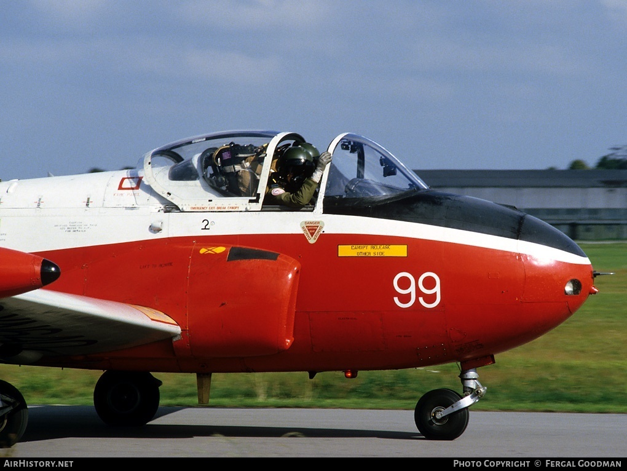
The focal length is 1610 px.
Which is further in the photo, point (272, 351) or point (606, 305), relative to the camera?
point (606, 305)

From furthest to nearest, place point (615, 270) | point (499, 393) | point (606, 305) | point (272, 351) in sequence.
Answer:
point (615, 270)
point (606, 305)
point (499, 393)
point (272, 351)

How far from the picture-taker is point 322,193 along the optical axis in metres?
14.8

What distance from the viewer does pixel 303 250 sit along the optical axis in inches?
574

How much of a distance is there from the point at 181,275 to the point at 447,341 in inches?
96.5

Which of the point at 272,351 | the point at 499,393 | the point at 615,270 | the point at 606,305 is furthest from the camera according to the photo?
the point at 615,270

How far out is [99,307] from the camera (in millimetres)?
13367

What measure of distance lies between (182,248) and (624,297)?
93.8 ft

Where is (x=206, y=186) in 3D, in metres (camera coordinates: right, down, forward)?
(-1.02, -0.47, 15.41)

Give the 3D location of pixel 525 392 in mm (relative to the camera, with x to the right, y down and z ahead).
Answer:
(2925, 2169, 22281)

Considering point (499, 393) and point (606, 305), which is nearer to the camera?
point (499, 393)

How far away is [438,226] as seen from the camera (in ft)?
47.1

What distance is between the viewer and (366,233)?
14.4m

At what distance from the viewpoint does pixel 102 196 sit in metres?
15.9

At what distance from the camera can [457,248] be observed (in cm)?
1415

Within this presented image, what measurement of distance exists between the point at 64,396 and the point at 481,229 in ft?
33.9

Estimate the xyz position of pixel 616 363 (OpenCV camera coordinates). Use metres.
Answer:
(4.80, 2.02, 25.53)

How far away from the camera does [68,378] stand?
24.4 meters

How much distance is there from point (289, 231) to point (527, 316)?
2.29m

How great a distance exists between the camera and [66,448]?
1450 cm

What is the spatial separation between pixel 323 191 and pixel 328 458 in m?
2.75

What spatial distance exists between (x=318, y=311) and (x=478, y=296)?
146cm
